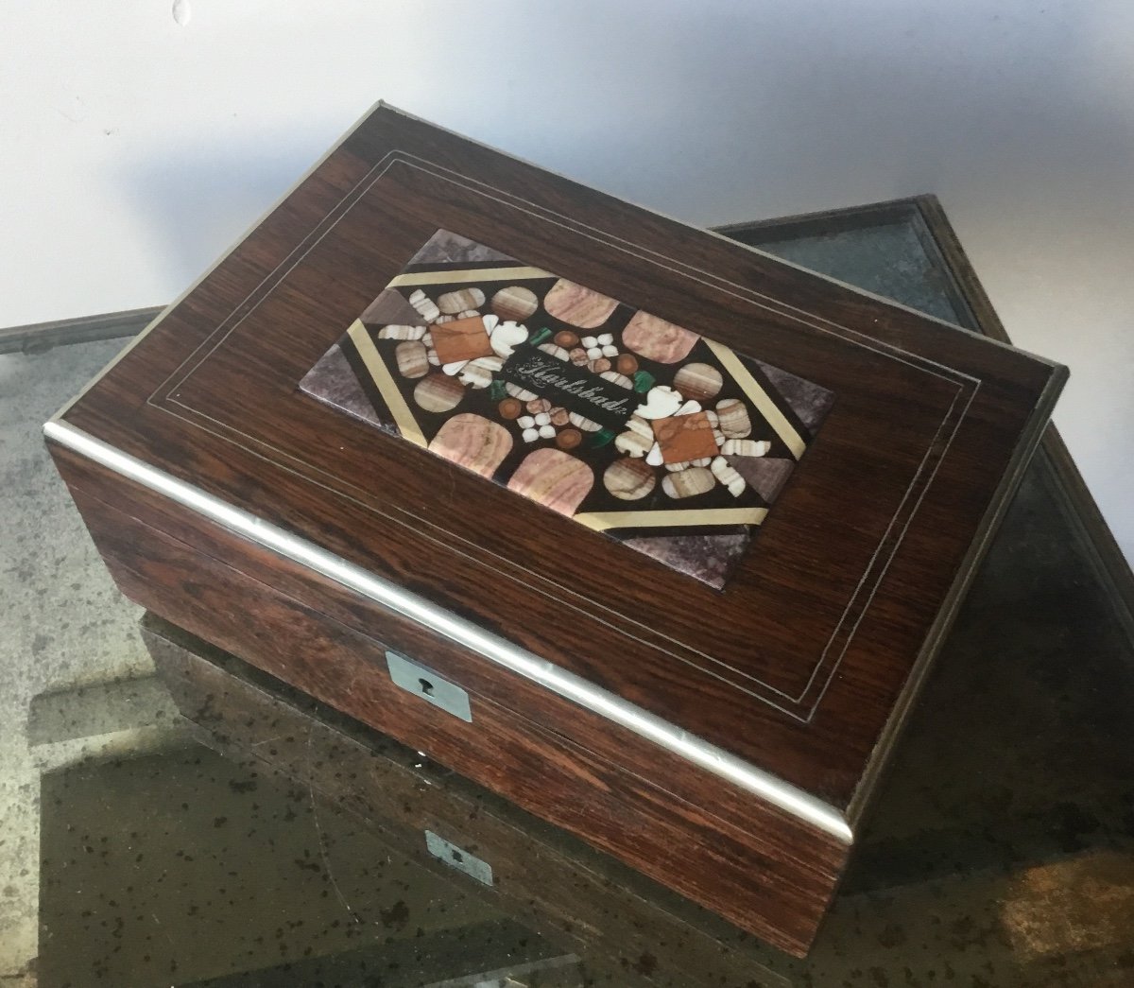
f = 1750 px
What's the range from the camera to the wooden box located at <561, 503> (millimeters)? Its depth is about 520mm.
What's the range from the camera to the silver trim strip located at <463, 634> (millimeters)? Its depth is about 500mm.
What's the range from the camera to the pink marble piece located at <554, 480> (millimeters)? Its depth is about 524mm.
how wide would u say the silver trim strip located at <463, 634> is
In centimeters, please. It's about 0.6cm across.
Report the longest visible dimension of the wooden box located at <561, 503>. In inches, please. Roughly 10.4in.
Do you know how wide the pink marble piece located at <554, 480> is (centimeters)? I'd put it at 2.4cm.
